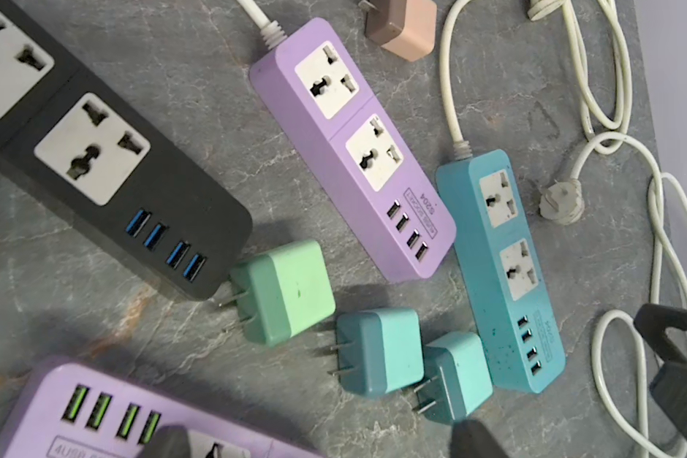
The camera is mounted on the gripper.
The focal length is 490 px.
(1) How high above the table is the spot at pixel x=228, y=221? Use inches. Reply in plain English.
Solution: Measured up from the table, the spot at pixel x=228, y=221 is at 1.2 inches.
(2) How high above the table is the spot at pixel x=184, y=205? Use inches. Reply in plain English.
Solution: The spot at pixel x=184, y=205 is 1.2 inches above the table.
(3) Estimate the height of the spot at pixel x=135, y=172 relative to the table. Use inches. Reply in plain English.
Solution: The spot at pixel x=135, y=172 is 1.2 inches above the table.
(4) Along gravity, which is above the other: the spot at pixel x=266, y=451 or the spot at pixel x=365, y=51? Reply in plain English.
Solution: Of the spot at pixel x=266, y=451 and the spot at pixel x=365, y=51, the spot at pixel x=266, y=451 is higher.
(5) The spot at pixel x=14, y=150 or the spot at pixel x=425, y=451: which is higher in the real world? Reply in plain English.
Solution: Of the spot at pixel x=14, y=150 and the spot at pixel x=425, y=451, the spot at pixel x=14, y=150 is higher.
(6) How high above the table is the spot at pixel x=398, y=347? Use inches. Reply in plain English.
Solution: Measured up from the table, the spot at pixel x=398, y=347 is at 1.1 inches.
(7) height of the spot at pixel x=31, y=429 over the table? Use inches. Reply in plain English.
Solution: The spot at pixel x=31, y=429 is 1.2 inches above the table.
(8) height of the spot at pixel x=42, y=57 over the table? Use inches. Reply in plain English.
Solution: The spot at pixel x=42, y=57 is 1.2 inches above the table.
